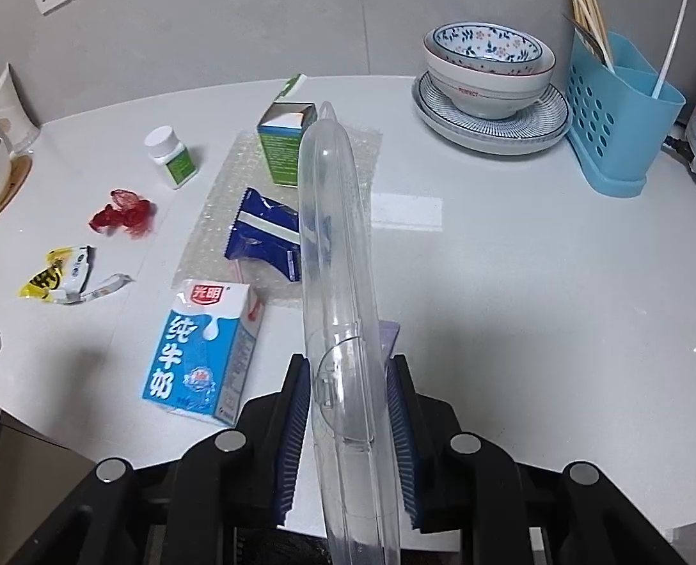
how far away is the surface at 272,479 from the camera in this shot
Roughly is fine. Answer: About 3 inches.
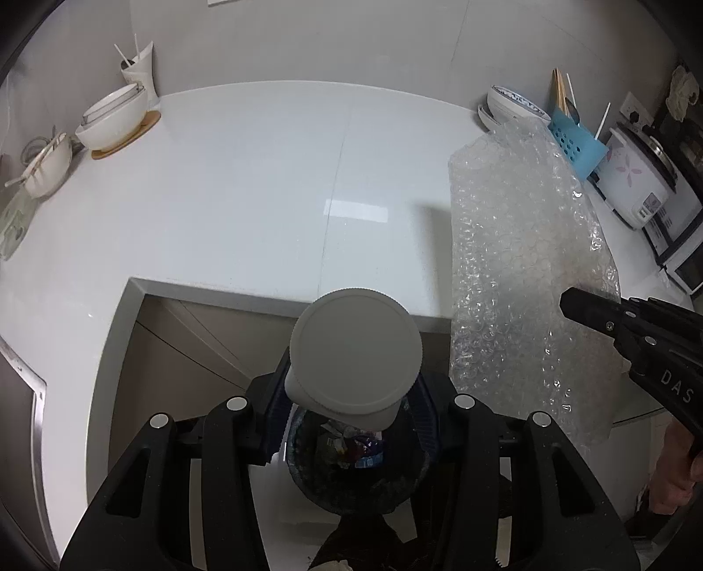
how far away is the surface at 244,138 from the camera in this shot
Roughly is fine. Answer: About 13 inches.
